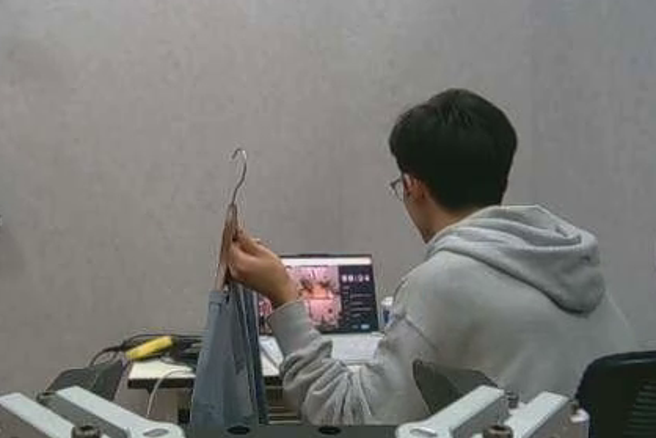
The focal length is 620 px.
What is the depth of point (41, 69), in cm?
186.2
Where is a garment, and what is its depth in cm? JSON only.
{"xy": [506, 300], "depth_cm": 83.2}
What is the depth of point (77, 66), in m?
1.870
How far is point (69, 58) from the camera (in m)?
1.868
